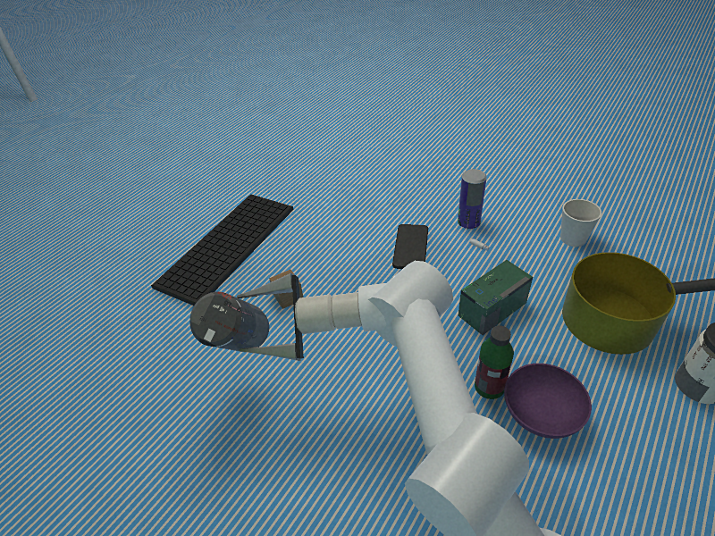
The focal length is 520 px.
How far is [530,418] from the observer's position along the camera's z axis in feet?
2.77

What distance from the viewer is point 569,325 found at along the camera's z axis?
0.97 metres

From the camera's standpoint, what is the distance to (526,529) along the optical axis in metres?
0.53

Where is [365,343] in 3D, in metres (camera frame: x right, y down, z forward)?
(0.016, 0.142, 0.978)

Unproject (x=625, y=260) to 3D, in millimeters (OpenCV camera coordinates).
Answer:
(506, -14, 980)

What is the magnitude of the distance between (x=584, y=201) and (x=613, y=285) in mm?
203

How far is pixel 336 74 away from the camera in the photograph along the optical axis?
1844mm

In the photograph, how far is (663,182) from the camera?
4.204 ft

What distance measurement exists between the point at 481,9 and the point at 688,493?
6.794ft

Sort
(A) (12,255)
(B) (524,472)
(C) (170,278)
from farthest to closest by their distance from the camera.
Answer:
(A) (12,255) → (C) (170,278) → (B) (524,472)

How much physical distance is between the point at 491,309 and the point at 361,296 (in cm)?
30.0

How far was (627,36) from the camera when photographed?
1.94m

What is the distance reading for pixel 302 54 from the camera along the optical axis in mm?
1996

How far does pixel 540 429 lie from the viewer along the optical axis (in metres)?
0.83

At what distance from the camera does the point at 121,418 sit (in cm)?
89.2

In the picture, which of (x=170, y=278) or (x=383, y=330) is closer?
(x=383, y=330)

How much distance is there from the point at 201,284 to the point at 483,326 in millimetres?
584

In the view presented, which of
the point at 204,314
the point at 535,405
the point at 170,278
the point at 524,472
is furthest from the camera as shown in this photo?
the point at 170,278

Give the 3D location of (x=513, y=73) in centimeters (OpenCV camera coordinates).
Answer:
(53.2, -66.3, 176.7)

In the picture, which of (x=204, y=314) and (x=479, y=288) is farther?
(x=479, y=288)

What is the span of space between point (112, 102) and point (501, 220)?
1.39 metres

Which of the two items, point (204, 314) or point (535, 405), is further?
point (535, 405)

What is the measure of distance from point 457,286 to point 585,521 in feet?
1.58
